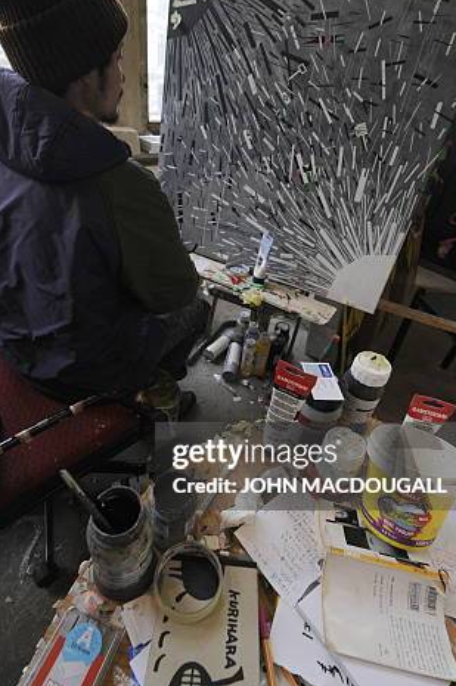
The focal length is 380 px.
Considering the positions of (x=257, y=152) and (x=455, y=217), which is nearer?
(x=257, y=152)

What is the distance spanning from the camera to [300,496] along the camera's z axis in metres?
0.74

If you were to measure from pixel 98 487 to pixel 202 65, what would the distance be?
1549 millimetres

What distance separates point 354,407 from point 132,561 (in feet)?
1.68

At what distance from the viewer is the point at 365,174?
3.74 ft

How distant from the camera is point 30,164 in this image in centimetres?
75

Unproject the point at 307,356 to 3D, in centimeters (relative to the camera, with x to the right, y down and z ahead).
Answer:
(37, 5, 179)

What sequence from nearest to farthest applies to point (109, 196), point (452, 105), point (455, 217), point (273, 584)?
point (273, 584) → point (109, 196) → point (452, 105) → point (455, 217)

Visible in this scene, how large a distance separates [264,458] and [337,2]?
1217 millimetres

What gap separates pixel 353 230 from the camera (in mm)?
1259

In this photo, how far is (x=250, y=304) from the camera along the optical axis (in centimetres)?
143

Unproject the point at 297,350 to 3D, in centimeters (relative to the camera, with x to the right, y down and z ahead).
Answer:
(34, 3, 186)

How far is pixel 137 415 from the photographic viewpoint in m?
1.02

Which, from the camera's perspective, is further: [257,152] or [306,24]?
[257,152]

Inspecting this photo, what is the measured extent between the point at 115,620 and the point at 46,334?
57cm

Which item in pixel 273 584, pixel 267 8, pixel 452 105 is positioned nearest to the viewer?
pixel 273 584

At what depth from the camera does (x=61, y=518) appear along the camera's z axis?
1281mm

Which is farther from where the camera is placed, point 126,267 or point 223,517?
point 126,267

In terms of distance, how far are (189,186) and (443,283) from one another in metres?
1.50

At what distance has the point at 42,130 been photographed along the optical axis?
715mm

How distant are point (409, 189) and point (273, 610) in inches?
42.4

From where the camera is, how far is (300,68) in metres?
1.12

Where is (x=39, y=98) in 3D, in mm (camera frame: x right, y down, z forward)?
(-371, -482, 710)
